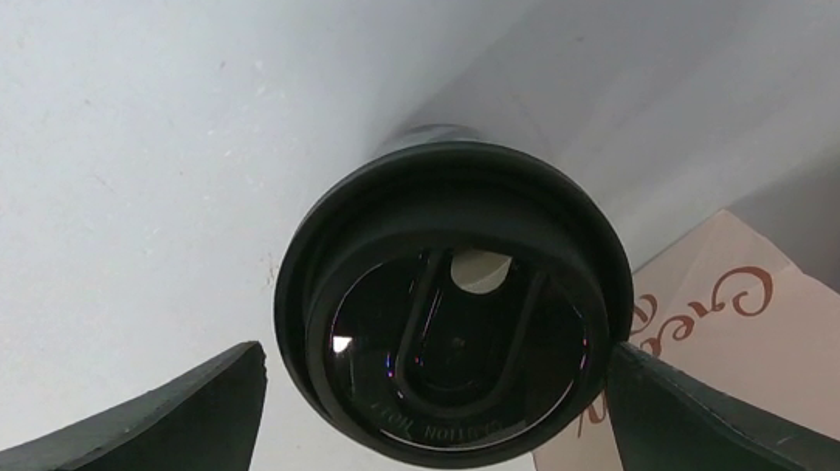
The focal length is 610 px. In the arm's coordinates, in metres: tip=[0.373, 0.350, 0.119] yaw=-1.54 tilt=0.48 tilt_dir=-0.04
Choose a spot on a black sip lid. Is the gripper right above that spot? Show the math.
Black sip lid: pixel (456, 293)
Going straight down, the gripper lands at: (433, 350)
Error right in the image ≈ 0.006 m
Error up in the image ≈ 0.018 m
Image right, in the arm's axes = (cos(yaw), sin(yaw)) = (cos(-1.54), sin(-1.54)) = (0.031, -1.000)
Image up, in the arm's axes = (-sin(yaw), cos(yaw)) = (1.000, 0.031)
Move = error right × image right + error up × image up = 0.006 × (0.031, -1.000) + 0.018 × (1.000, 0.031) = (0.018, -0.005) m
Target = tip + move = (0.373, 0.350) + (0.018, -0.005) = (0.391, 0.345) m
Distance to move = √(0.018² + (-0.005)²) = 0.019 m
Lined up (within 0.02 m)? 0.019 < 0.02, so yes
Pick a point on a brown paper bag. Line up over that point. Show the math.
Brown paper bag: pixel (729, 312)
Going straight down, the gripper lands at: (433, 350)
Error right in the image ≈ 0.097 m
Error up in the image ≈ -0.014 m, ignoring height (the point only appears above the landing spot because of the viewpoint)
Image right, in the arm's axes = (cos(yaw), sin(yaw)) = (cos(-1.54), sin(-1.54)) = (0.031, -1.000)
Image up, in the arm's axes = (-sin(yaw), cos(yaw)) = (1.000, 0.031)
Move = error right × image right + error up × image up = 0.097 × (0.031, -1.000) + (-0.014) × (1.000, 0.031) = (-0.011, -0.097) m
Target = tip + move = (0.373, 0.350) + (-0.011, -0.097) = (0.362, 0.253) m
Distance to move = √((-0.011)² + (-0.097)²) = 0.098 m
Lined up to begin with (within 0.02 m)? 0.098 ≥ 0.02, so no
